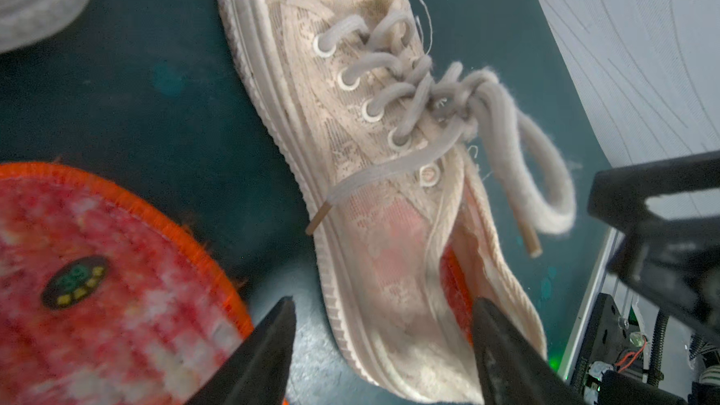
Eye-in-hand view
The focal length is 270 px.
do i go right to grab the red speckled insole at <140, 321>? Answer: no
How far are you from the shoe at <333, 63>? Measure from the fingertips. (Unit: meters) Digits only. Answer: 0.102
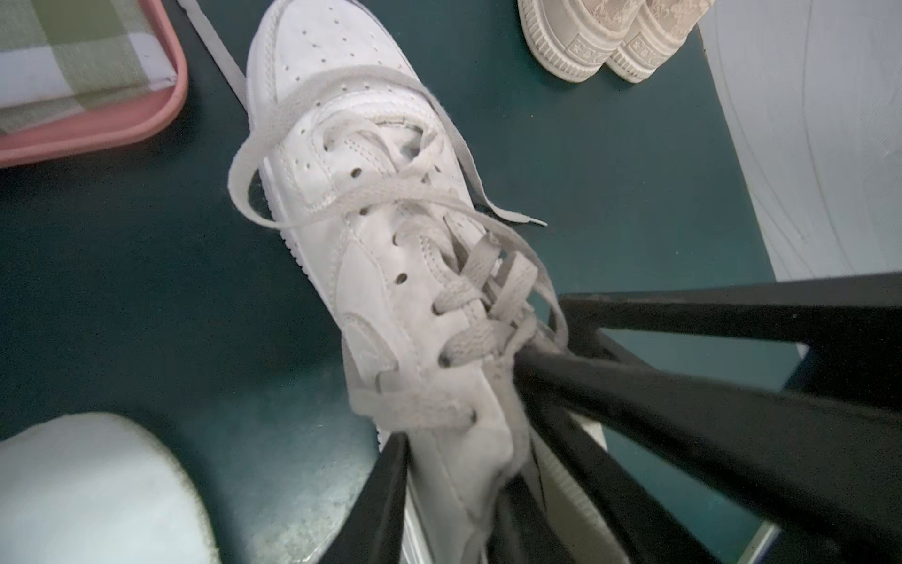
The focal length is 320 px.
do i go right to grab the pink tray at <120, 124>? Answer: no
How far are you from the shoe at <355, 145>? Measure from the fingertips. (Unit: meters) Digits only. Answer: 0.102
